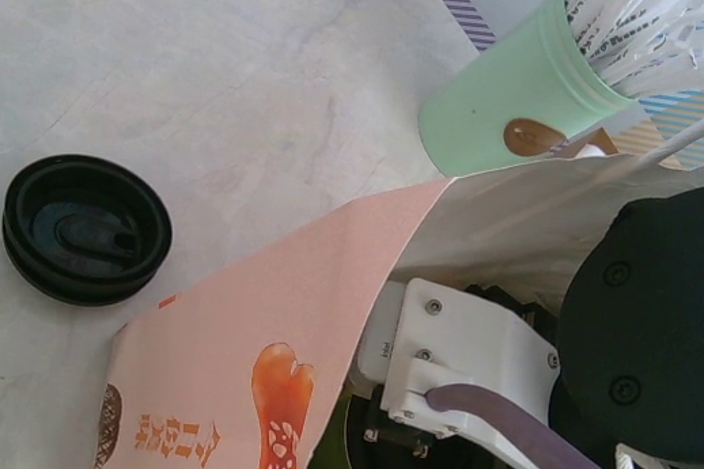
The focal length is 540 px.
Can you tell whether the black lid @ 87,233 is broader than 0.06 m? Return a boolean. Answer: true
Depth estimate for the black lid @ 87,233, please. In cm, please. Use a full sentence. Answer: Looking through the camera, the black lid @ 87,233 is about 31.0 cm away.
